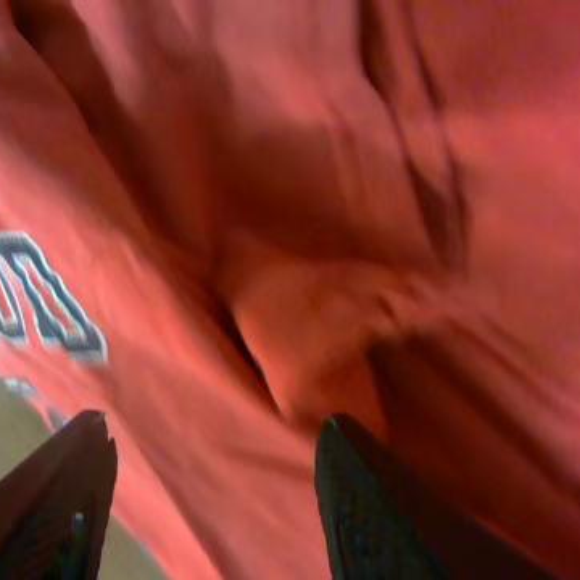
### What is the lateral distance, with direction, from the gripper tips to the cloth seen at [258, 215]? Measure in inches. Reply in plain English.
With respect to the gripper tips, the lateral displacement of the cloth is 0.5 inches right.

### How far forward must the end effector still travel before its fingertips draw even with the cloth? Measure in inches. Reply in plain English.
The axial distance from the jaws to the cloth is 3.3 inches.

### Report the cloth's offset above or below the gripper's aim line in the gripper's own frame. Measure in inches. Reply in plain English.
Relative to where the jaws point in the wrist view, the cloth is 1.0 inches up.

